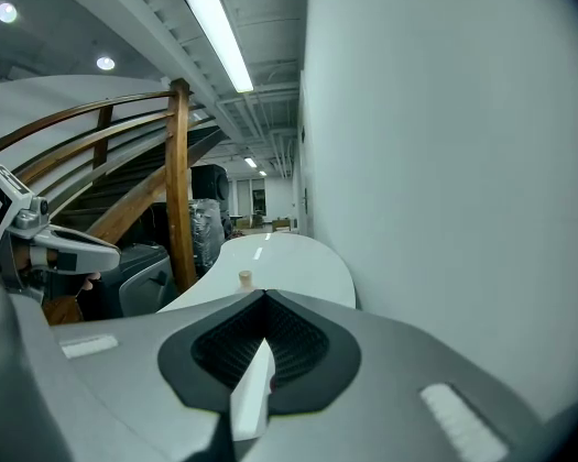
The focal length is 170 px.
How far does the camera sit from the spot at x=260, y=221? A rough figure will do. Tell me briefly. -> 4458 millimetres or so.
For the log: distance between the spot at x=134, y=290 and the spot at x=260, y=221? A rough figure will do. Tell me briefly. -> Close to 3736 millimetres.
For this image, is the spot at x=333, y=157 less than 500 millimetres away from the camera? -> No
